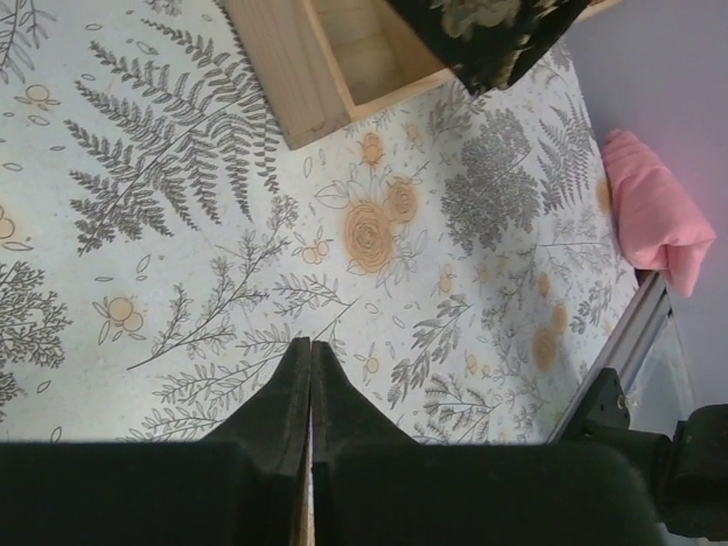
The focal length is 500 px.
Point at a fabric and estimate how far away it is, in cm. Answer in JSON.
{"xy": [666, 233], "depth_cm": 50.6}
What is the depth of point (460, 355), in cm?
35.2
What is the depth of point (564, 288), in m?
0.461
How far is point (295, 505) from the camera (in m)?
0.051
